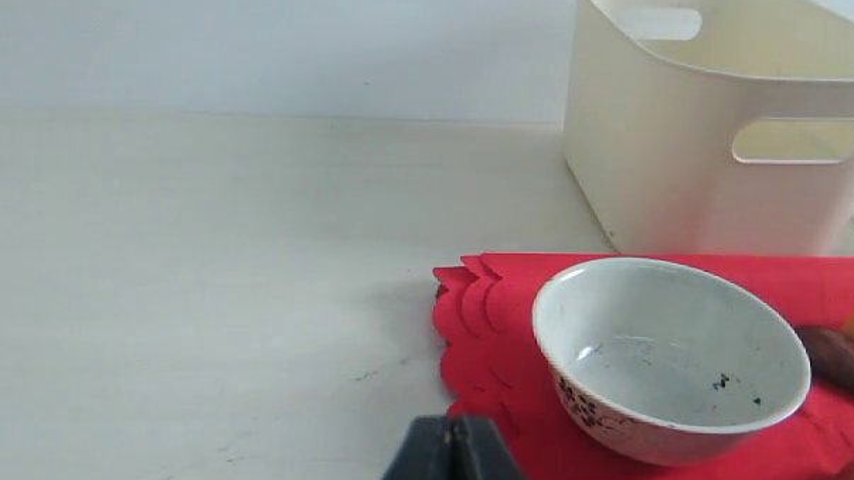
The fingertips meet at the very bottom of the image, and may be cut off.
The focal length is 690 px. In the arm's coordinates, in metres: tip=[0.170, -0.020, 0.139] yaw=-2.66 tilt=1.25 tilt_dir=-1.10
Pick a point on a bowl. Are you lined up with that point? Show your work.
Bowl: pixel (669, 357)
Spot straight below the gripper: below the image
Offset right in the image ≈ 0.122 m
Offset up in the image ≈ 0.191 m
Image right, in the arm's axes = (cos(yaw), sin(yaw)) = (cos(-2.66), sin(-2.66)) = (-0.886, -0.463)
Image up, in the arm's axes = (-sin(yaw), cos(yaw)) = (0.463, -0.886)
Move = offset right × image right + offset up × image up = 0.122 × (-0.886, -0.463) + 0.191 × (0.463, -0.886) = (-0.020, -0.226) m
Target = tip + move = (0.170, -0.020) + (-0.020, -0.226) = (0.150, -0.246) m
Length of the move = √((-0.020)² + (-0.226)²) = 0.227 m
Lined up (within 0.02 m)? 0.227 ≥ 0.02, so no
